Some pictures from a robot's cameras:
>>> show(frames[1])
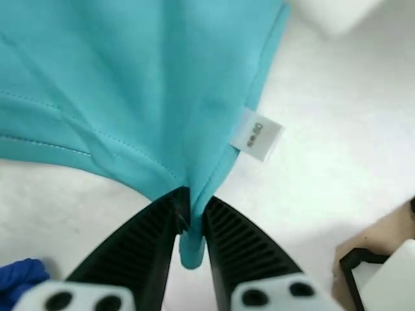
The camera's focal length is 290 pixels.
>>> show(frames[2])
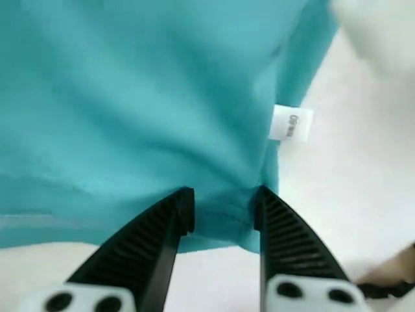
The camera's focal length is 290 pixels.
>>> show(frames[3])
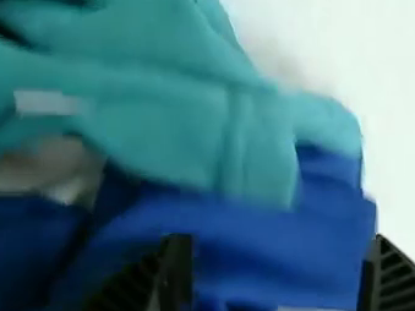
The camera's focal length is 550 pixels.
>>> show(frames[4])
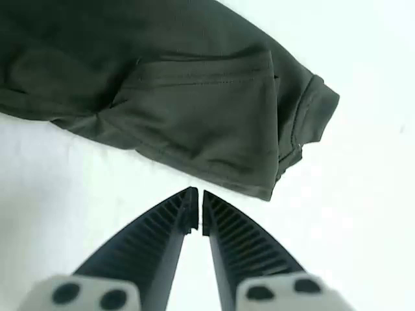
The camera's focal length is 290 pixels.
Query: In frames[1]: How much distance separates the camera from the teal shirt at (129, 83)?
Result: About 13.7 centimeters
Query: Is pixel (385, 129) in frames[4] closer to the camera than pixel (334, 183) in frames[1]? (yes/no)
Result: No
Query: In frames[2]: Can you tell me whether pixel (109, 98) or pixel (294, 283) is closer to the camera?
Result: Pixel (294, 283)
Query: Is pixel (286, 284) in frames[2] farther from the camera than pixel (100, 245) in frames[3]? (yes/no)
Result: No
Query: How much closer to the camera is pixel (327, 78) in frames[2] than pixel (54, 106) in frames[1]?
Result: 2.5 centimeters
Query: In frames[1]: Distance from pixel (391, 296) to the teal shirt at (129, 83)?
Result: About 16.2 centimeters
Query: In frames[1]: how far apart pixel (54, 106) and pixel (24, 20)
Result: About 3.9 centimeters
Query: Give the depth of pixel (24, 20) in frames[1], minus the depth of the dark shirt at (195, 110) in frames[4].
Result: -9.0 centimeters
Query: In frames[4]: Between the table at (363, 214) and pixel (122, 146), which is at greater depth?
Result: The table at (363, 214)
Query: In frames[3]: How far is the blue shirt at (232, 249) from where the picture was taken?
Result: About 17.9 centimeters
